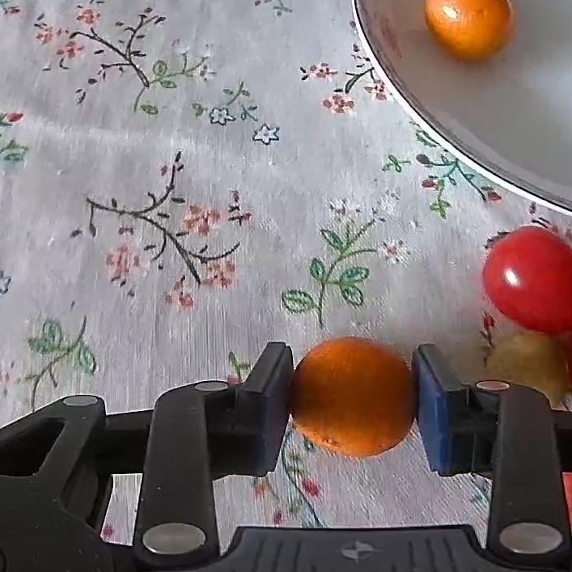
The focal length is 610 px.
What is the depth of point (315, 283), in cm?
19.1
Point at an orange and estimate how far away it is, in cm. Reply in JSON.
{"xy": [352, 396], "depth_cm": 13.2}
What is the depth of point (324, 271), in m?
0.194
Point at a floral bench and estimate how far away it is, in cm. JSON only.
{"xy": [75, 176], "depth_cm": 19.7}
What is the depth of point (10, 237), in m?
0.181
